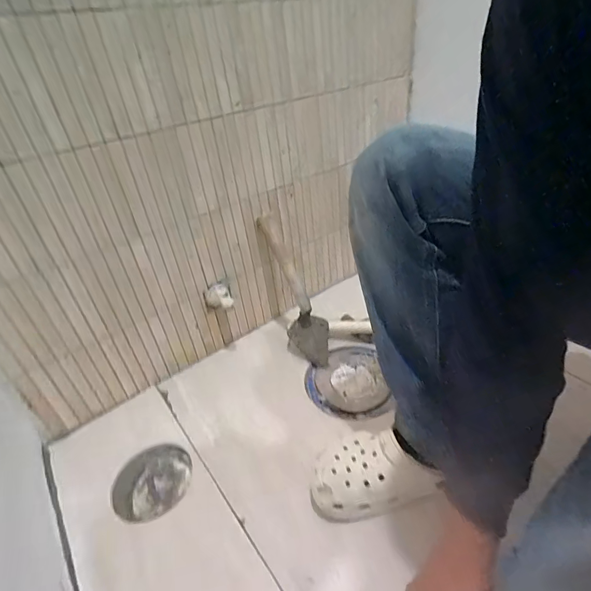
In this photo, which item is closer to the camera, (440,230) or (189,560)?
(440,230)

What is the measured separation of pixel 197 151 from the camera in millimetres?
634

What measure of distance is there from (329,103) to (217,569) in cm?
84.1

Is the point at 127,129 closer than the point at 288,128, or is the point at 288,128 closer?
the point at 127,129

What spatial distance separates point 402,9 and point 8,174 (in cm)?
82.7

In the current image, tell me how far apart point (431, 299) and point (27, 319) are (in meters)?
0.596

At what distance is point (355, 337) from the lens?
32.04 inches

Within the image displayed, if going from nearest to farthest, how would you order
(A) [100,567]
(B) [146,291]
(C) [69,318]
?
(A) [100,567] < (C) [69,318] < (B) [146,291]

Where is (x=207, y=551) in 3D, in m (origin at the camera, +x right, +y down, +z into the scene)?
(-0.119, 0.345, 0.492)

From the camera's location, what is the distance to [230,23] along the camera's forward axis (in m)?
0.619

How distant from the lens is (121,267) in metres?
0.636

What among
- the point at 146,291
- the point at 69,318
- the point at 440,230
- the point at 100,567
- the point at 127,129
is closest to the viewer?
the point at 440,230

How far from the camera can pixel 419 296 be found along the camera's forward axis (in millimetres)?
416

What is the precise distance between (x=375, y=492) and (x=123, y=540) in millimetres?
359

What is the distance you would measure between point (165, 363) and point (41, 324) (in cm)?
24.2

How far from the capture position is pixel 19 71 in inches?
17.67

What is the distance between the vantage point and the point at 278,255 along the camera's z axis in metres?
0.810

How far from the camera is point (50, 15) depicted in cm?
46.6

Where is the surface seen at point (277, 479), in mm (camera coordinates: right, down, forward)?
(-28, 288, 571)

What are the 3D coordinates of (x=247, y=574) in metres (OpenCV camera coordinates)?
(-0.062, 0.359, 0.469)

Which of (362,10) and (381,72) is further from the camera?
(381,72)

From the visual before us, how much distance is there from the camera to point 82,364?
2.165 feet

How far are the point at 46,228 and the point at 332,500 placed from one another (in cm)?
56.6
